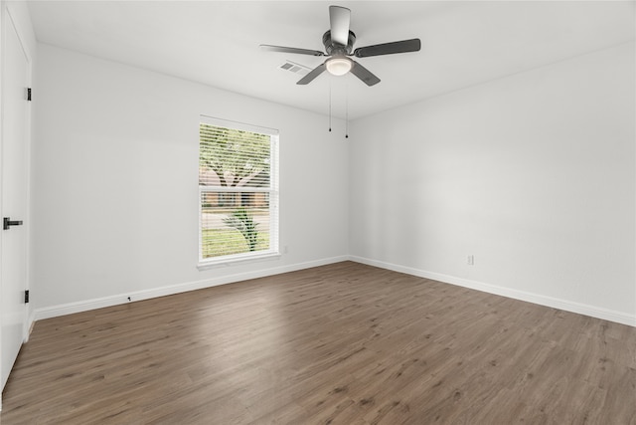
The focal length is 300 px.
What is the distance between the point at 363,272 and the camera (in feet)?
16.3

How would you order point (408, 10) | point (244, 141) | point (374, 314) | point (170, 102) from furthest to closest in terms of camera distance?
1. point (244, 141)
2. point (170, 102)
3. point (374, 314)
4. point (408, 10)

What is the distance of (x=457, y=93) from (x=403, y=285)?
9.31 ft

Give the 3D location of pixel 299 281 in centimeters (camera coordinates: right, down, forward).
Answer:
(-27, 102, 441)

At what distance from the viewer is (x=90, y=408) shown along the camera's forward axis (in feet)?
5.57

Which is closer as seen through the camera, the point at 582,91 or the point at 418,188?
the point at 582,91

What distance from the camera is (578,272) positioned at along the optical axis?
322 centimetres

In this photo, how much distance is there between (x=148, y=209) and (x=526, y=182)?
459cm

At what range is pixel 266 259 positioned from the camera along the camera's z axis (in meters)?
4.70

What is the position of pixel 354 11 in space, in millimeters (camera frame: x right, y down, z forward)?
(301, -1666, 2455)

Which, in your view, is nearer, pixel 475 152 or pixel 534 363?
pixel 534 363

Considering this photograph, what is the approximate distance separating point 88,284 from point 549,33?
208 inches

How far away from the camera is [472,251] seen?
4109mm

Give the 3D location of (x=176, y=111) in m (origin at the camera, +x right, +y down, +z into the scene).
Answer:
(-1.81, -1.28, 3.77)

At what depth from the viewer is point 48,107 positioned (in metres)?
2.98

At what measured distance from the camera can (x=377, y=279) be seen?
454cm

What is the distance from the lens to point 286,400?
1780 millimetres

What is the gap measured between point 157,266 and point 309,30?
3.15 m

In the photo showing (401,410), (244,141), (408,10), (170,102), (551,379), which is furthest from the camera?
(244,141)

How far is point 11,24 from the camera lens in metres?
1.94

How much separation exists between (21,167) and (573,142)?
525 cm

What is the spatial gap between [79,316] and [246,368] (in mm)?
2159

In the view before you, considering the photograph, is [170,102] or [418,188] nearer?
[170,102]
